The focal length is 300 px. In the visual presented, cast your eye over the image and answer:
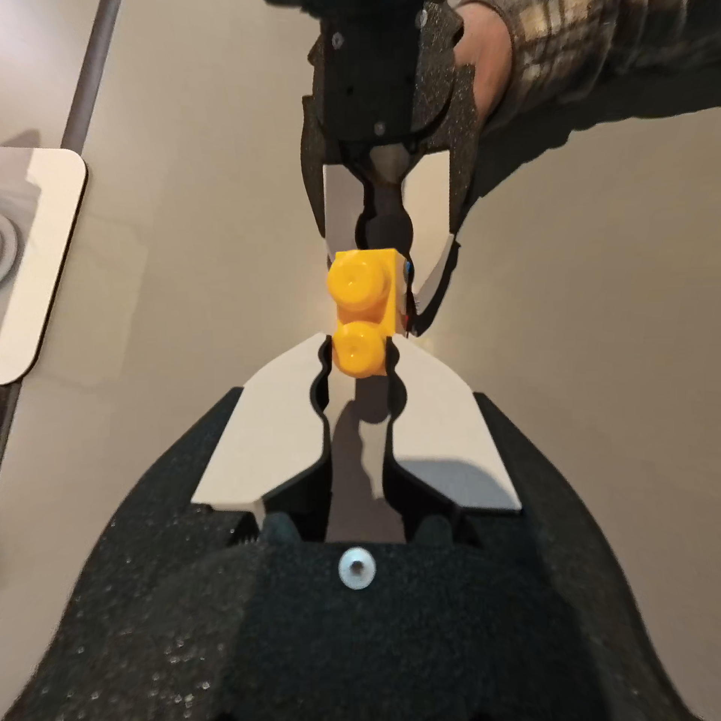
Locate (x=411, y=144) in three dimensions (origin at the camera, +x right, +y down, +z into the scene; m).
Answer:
(0.028, -0.117, 0.163)

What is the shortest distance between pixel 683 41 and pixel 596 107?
5.2 cm

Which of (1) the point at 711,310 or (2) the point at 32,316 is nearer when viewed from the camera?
(1) the point at 711,310

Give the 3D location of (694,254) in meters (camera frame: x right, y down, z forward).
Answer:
(0.252, -0.080, 0.229)

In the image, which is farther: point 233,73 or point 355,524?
point 233,73

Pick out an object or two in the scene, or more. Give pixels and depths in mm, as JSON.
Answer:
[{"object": "plaid sleeve", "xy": [609, 42], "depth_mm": 203}, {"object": "yellow two-stud block", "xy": [361, 308], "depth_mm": 139}, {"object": "plain beige table", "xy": [187, 242], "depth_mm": 268}]

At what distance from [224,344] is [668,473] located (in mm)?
338

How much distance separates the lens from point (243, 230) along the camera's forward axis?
26.6 cm

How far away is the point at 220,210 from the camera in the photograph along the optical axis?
0.271 m

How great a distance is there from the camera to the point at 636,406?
21.5 cm

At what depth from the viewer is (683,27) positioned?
0.202 m

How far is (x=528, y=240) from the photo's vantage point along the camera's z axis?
0.242 metres

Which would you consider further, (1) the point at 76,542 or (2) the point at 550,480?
(1) the point at 76,542

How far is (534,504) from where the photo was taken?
2.50 inches

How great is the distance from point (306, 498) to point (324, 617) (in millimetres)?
28

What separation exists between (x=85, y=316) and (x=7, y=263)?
8.9cm

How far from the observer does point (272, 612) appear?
0.146 feet

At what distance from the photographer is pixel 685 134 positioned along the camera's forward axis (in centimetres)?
24.4
